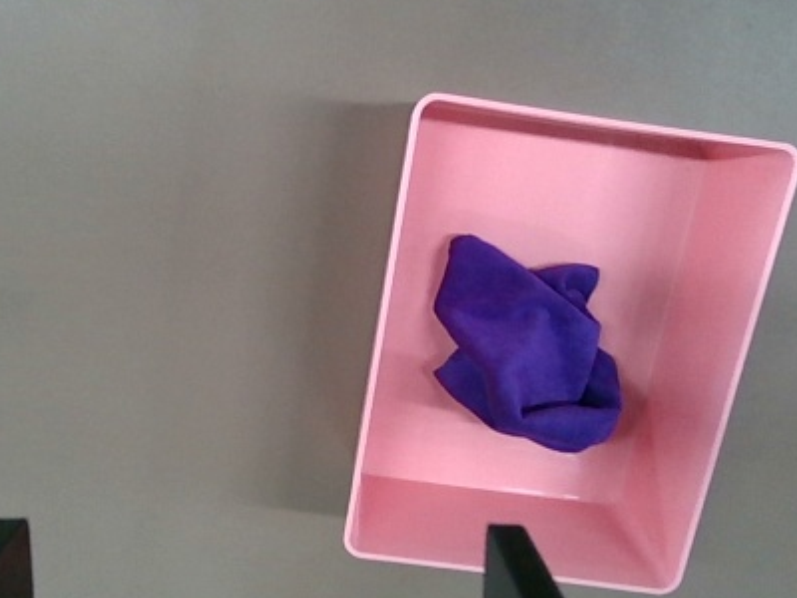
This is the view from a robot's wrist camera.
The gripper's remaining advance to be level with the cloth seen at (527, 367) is 0.393 meters.
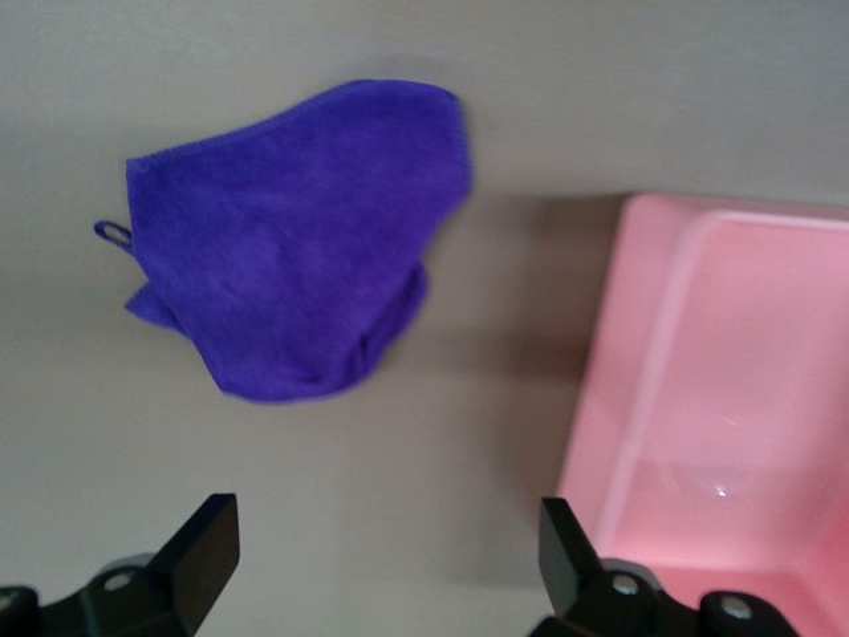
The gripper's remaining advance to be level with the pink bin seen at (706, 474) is 0.216 meters.
